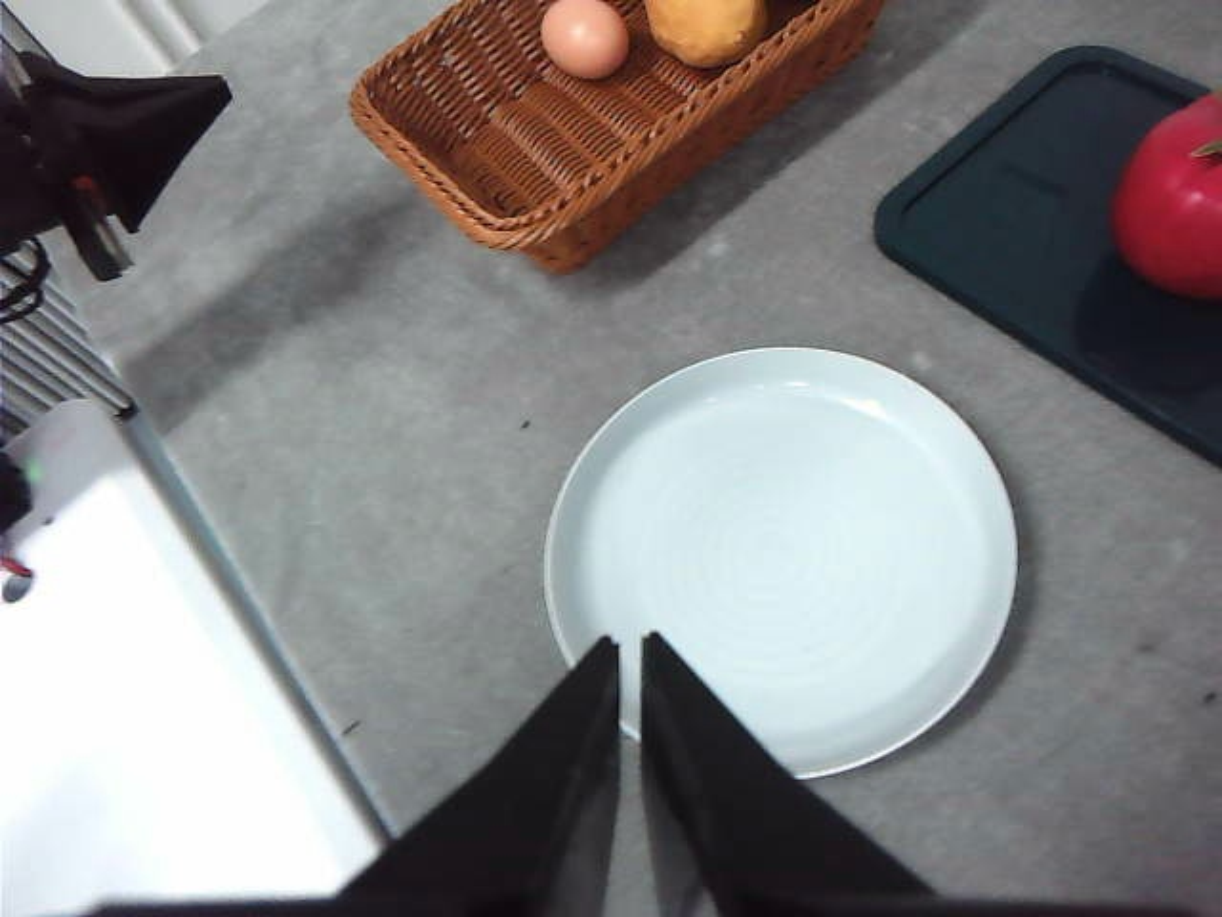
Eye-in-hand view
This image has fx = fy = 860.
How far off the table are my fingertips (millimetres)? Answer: Approximately 220 millimetres
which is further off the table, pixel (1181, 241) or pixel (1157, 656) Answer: Pixel (1181, 241)
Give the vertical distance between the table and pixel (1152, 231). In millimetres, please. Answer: Approximately 48 millimetres
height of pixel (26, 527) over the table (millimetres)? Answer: Approximately 0 millimetres
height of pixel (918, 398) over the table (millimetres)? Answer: Approximately 17 millimetres
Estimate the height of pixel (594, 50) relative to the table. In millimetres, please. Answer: Approximately 34 millimetres
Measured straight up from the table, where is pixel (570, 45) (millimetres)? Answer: Approximately 38 millimetres
